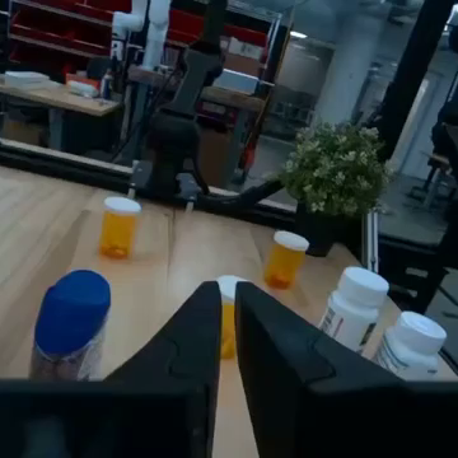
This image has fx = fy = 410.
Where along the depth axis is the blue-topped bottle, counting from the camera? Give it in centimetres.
24.9 centimeters

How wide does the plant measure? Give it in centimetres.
15.3 centimeters

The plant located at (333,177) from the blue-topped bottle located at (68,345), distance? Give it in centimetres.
46.7 centimeters

